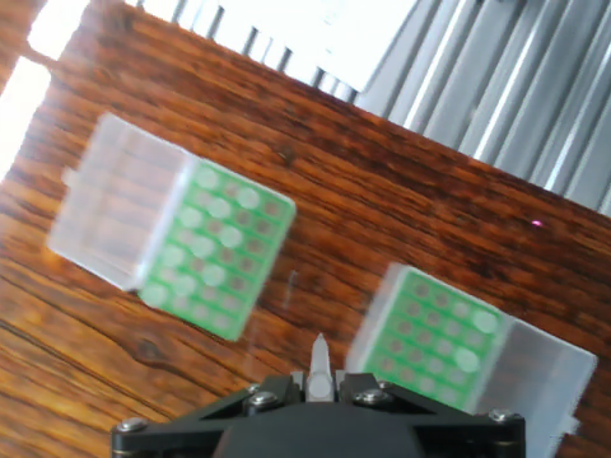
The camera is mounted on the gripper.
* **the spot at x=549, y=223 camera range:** 23.4 in
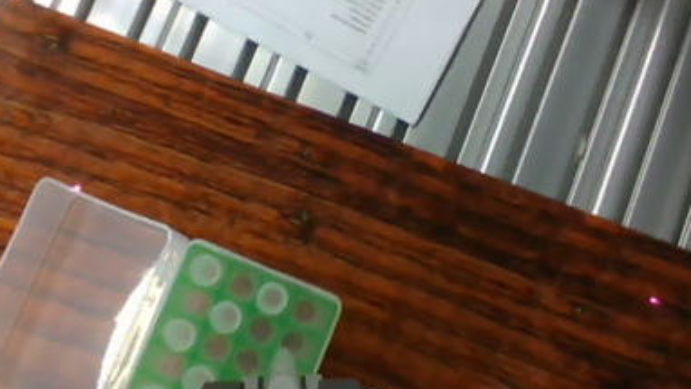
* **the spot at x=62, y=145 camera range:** 21.8 in
